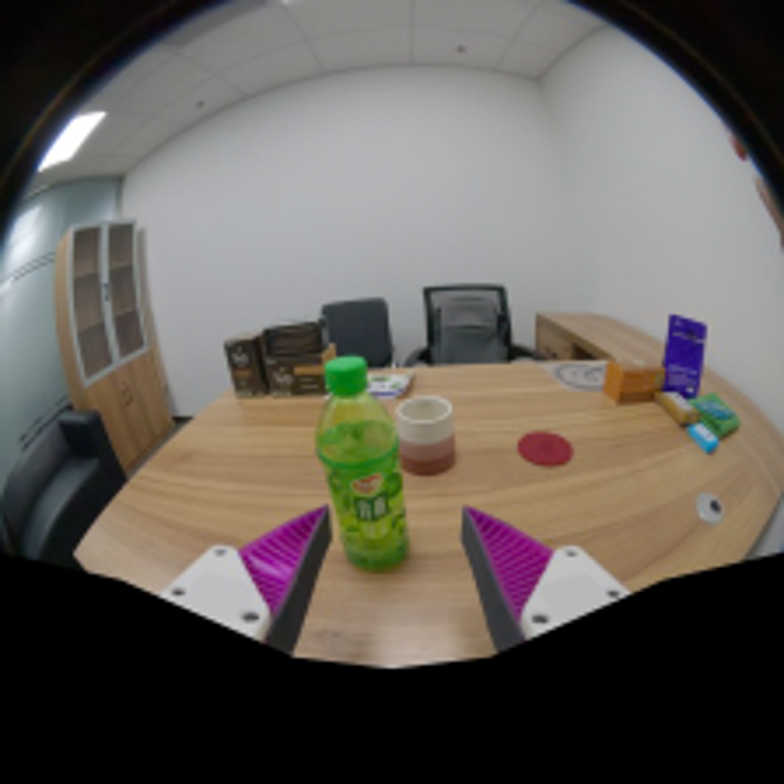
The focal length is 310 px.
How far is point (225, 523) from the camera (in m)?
0.311
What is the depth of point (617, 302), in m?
1.170
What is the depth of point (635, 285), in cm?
99.1
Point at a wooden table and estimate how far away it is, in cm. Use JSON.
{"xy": [211, 491], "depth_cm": 36.7}
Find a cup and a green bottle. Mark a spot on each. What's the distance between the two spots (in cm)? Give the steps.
Cup: at (428, 435), depth ~ 35.2 cm
Green bottle: at (362, 467), depth ~ 19.5 cm
Offset across the image ~ 6.1 cm
Depth offset = 35.2 - 19.5 = 15.7 cm
Total distance = sqrt(offset across the image**2 + depth offset**2) = sqrt(6.1**2 + 15.7**2) = 16.8 cm
